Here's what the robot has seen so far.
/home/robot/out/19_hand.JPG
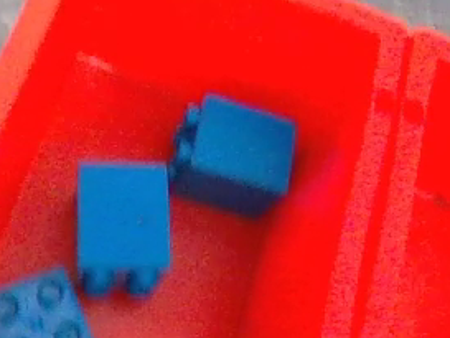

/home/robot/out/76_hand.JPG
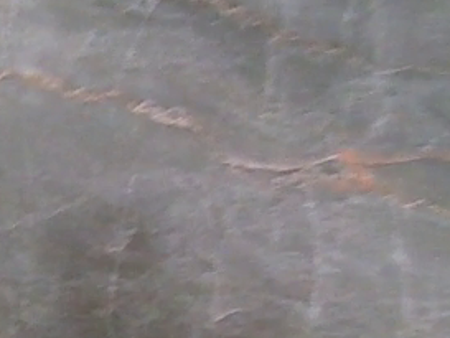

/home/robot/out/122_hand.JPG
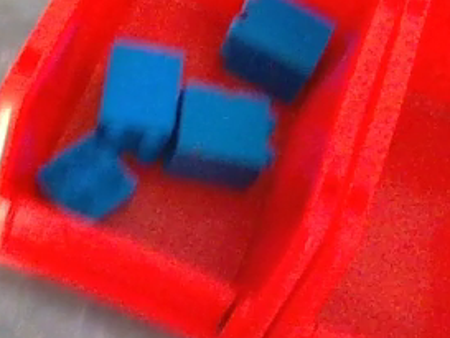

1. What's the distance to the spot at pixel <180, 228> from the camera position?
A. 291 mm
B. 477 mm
A. 291 mm
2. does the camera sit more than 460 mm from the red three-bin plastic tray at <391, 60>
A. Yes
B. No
B. No
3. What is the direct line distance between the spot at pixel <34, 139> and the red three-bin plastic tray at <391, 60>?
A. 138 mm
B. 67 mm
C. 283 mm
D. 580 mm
A. 138 mm
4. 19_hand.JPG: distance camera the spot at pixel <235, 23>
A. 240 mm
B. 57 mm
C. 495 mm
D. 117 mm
A. 240 mm
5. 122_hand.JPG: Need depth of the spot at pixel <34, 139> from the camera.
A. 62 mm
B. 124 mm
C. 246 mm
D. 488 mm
C. 246 mm
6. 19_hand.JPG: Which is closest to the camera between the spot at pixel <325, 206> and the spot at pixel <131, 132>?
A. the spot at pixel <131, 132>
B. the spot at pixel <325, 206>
B. the spot at pixel <325, 206>
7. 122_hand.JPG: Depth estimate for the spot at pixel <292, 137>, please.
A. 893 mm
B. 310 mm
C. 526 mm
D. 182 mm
B. 310 mm
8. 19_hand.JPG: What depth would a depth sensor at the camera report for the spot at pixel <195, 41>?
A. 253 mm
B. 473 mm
A. 253 mm
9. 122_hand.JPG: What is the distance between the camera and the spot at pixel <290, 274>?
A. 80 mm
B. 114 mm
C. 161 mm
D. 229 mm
D. 229 mm
